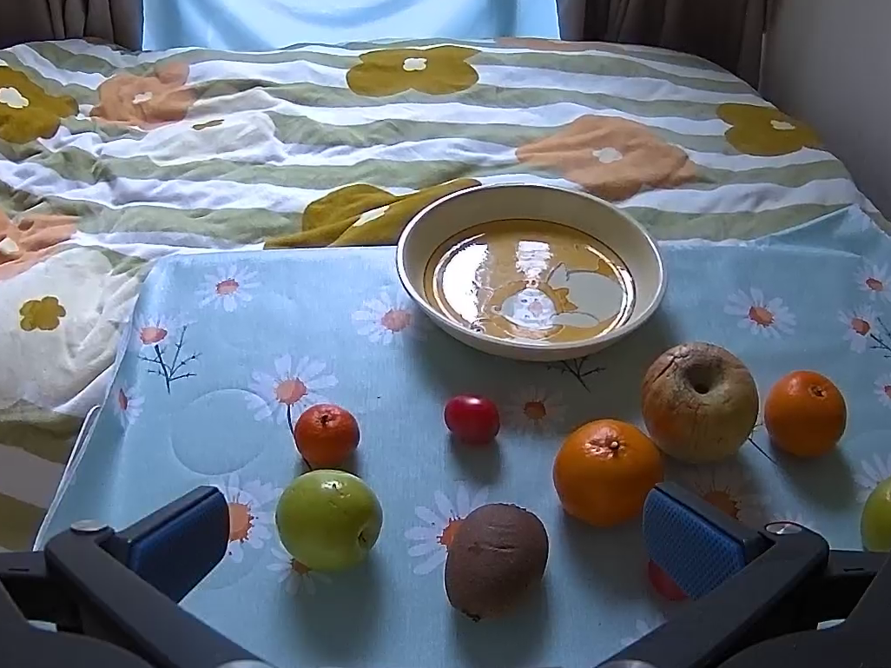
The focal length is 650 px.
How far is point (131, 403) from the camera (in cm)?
41.4
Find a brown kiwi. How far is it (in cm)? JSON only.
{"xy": [495, 557], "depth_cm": 30.0}
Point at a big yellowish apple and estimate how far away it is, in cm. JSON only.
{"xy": [697, 401], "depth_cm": 34.3}
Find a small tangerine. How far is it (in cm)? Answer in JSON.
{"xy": [326, 434], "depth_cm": 36.7}
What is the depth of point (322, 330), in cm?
46.6
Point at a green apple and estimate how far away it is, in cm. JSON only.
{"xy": [328, 519], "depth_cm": 30.7}
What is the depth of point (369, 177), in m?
0.97
